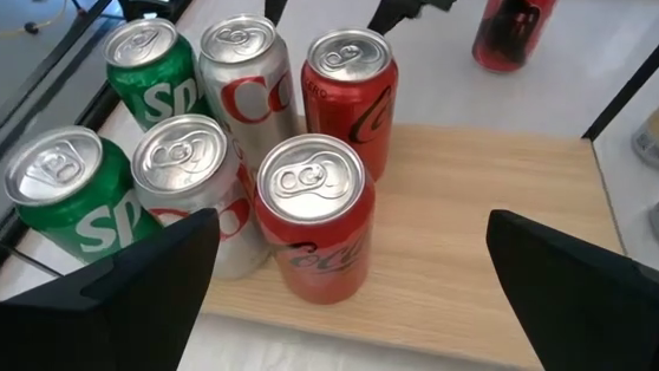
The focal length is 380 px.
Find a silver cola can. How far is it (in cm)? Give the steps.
Position in the image: (191, 177)
Endpoints: (163, 223), (247, 172)
Apparent span = sqrt((247 - 163)^2 + (223 - 172)^2) = 98 px
True span: about 5.3 cm
Distance from the camera = focal length * true span / apparent span = 380 * 5.3 / 98 = 20.6 cm
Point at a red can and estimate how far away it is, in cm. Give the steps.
Position in the image: (350, 73)
Endpoints: (303, 95), (392, 108)
Apparent span = sqrt((392 - 303)^2 + (108 - 95)^2) = 90 px
True span: about 5.9 cm
Distance from the camera = focal length * true span / apparent span = 380 * 5.9 / 90 = 24.9 cm
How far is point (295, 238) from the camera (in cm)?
18.3
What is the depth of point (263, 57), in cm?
25.6
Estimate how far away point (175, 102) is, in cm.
28.4
